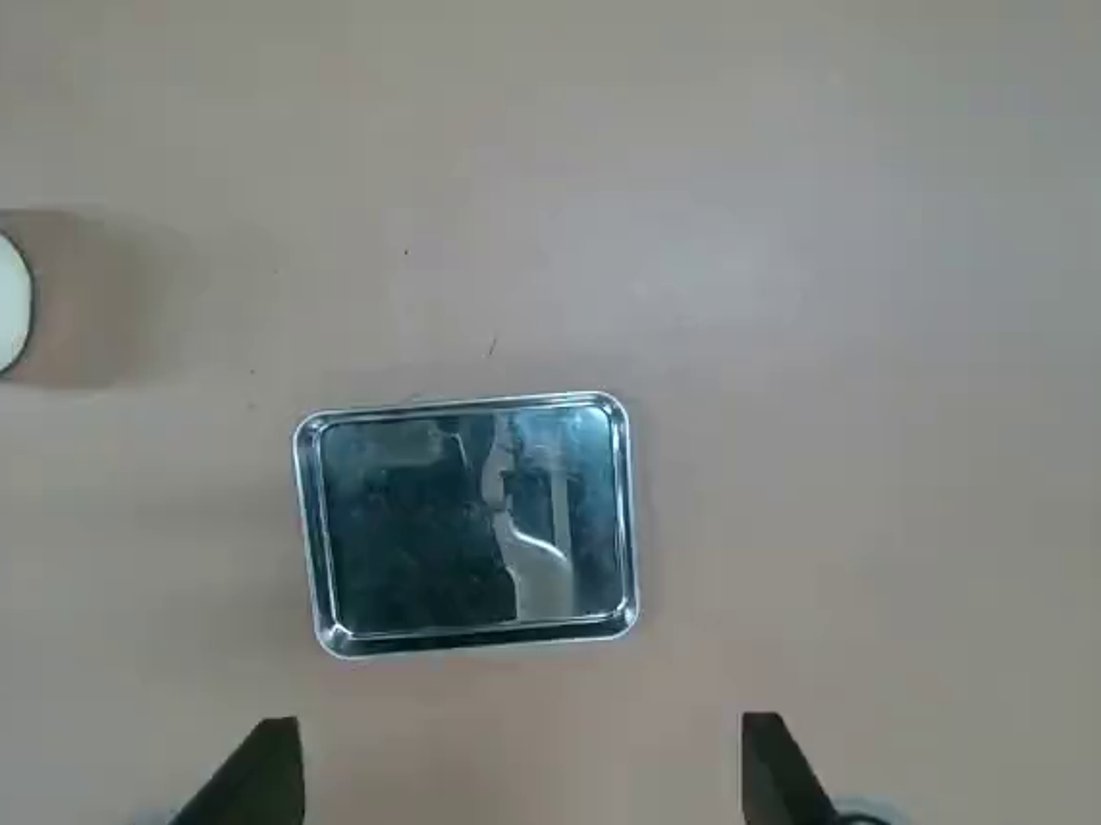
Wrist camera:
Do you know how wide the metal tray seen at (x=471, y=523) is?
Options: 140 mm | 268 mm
268 mm
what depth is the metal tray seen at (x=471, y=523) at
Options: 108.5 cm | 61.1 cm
61.1 cm
